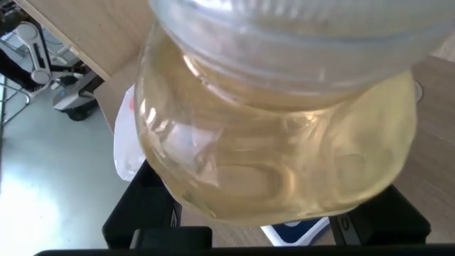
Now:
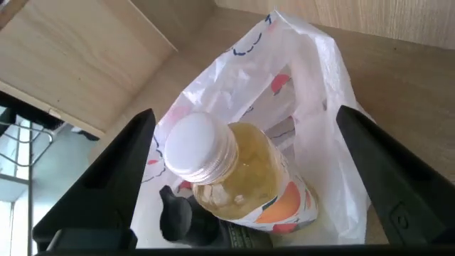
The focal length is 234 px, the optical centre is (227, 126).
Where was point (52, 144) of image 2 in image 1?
[29, 105]
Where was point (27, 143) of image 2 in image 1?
[0, 101]
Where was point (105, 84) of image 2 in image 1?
[119, 33]
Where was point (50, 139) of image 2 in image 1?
[27, 101]
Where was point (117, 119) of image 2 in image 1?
[123, 65]
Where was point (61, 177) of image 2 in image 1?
[37, 137]
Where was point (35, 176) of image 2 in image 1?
[7, 134]
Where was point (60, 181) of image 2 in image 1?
[35, 141]
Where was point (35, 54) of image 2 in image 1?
out of view
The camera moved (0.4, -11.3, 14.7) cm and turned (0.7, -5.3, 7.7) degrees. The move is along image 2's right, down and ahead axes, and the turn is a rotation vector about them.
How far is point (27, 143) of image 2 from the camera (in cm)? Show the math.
Same point in image 1: (0, 101)
Lens distortion: small
With the camera's turn undone = (0, 101) rotated by (-0.7, 5.3, -7.7) degrees = (38, 133)
Shift in x = 38 - 27 = 11 px
Pixels from centre = 38 - 227 = -189 px
Depth = (focal length × move right - pixels from centre × move ahead) / shift = (234 × 0.4 - (-189) × 14.7) / 11 = (93.6 - (-2778.3)) / 11 = 2871.9 / 11 = 261.1 cm
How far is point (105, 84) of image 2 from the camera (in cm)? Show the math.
Same point in image 1: (119, 33)
Lens distortion: small
With the camera's turn undone = (119, 33) rotated by (-0.7, 5.3, -7.7) degrees = (134, 53)
Shift in y = 53 - 84 = -31 px
Pixels from centre = 53 - 126 = -73 px
Depth = (focal length × move down - pixels from centre × move ahead) / shift = (234 × (-11.3) - (-73) × 14.7) / (-31) = (-2644.2 - (-1073.1)) / (-31) = -1571.1 / (-31) = 50.7 cm
